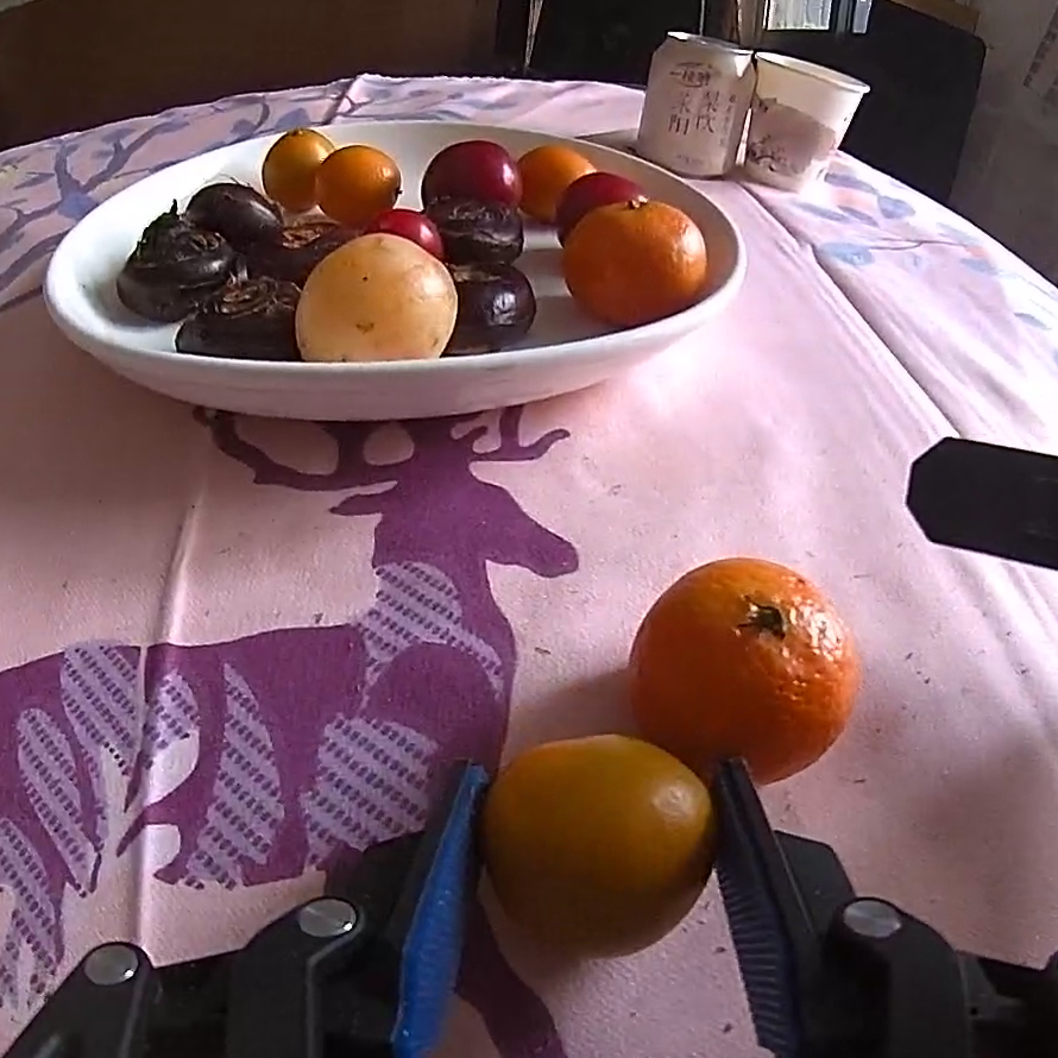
Query: Tell me how wide the round yellow fruit located at <594, 830> is. (in millimetres) Roughly is fine.
Result: 35mm
